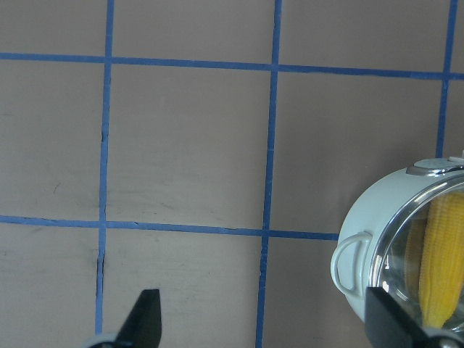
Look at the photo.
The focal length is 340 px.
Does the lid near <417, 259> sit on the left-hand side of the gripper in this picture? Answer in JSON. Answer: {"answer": false}
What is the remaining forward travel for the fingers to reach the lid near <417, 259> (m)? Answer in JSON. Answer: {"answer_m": 0.277}
